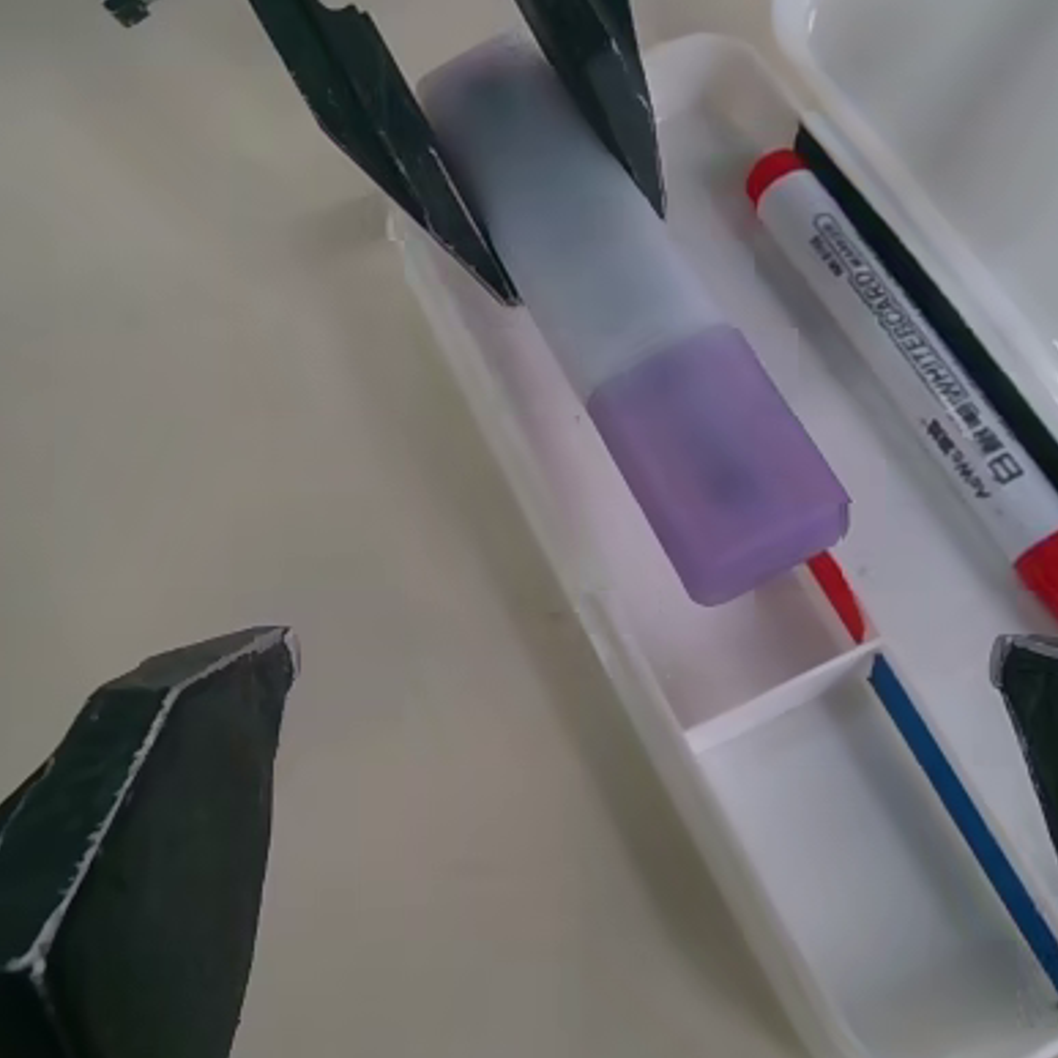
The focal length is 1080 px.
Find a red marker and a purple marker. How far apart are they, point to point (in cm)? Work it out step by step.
Red marker: at (1051, 548), depth: about 18.4 cm
Purple marker: at (739, 498), depth: about 15.8 cm
Offset across the image: about 5.8 cm
Depth offset = 18.4 - 15.8 = 2.6 cm
Total distance = sqrt(offset across the image^2 + depth offset^2) = sqrt(5.8^2 + 2.6^2) = 6.4 cm
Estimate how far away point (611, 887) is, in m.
0.174
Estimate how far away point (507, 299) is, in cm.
18.4
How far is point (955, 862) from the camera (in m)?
0.173
